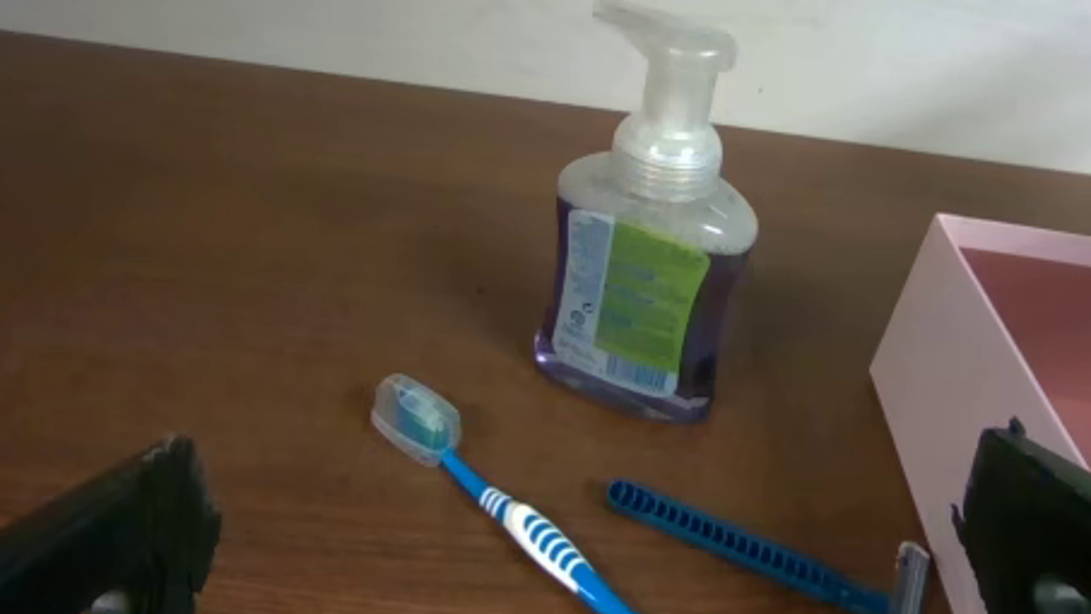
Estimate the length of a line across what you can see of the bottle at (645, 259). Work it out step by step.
Actual size ≈ 16.5 cm
Opposite edges: (615, 405), (696, 24)
Size in the image = √((696 - 615)² + (405 - 24)²) = 390 px
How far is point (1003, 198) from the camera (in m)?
0.589
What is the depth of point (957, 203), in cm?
57.0
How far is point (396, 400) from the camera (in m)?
0.306
